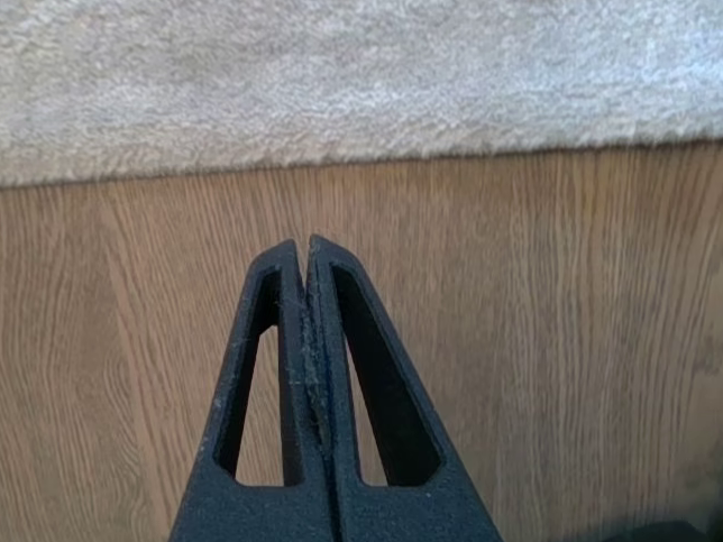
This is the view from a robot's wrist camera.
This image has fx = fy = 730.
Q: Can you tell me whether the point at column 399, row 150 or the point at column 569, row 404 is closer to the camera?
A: the point at column 399, row 150
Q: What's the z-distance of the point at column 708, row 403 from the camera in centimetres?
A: 52.8 centimetres
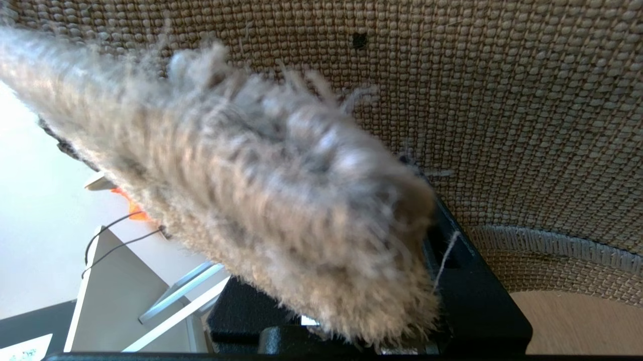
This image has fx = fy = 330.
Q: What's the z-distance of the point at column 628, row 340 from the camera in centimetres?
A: 43.4 centimetres
